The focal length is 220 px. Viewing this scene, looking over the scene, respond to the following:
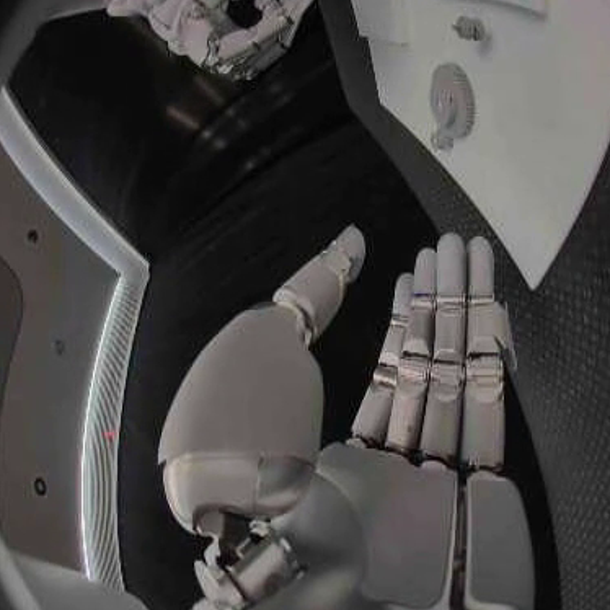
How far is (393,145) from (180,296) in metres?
1.36

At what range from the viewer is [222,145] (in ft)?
3.92

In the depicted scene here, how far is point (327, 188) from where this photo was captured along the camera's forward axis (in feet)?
3.61

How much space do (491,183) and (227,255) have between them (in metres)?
1.25

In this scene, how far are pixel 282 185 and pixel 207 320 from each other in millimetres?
737

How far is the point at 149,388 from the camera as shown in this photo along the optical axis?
117.3 cm

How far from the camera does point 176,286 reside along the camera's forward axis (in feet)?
4.48

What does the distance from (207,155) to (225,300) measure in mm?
753

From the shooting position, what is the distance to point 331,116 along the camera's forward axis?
3.806 ft

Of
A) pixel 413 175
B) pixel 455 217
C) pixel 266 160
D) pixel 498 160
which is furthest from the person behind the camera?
pixel 266 160

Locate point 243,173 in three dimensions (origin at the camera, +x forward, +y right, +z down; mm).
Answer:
(1362, -415, -685)

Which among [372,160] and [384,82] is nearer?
[384,82]

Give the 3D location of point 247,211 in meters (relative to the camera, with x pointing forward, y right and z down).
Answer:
(1.302, -0.358, -0.453)

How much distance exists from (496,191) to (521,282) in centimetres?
7.5

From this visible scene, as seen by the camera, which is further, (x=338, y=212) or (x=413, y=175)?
(x=338, y=212)

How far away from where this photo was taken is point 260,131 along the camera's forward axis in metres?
1.18

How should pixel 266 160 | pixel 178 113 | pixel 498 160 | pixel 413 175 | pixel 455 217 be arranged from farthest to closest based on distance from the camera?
pixel 266 160 → pixel 178 113 → pixel 413 175 → pixel 455 217 → pixel 498 160

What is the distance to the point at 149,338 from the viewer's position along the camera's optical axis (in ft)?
4.37

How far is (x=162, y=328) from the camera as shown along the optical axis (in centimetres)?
129.0

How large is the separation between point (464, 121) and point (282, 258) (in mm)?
928

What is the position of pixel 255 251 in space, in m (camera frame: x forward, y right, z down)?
(1.140, -0.259, -0.219)

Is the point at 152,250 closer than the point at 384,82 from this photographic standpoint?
No

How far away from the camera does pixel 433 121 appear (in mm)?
201
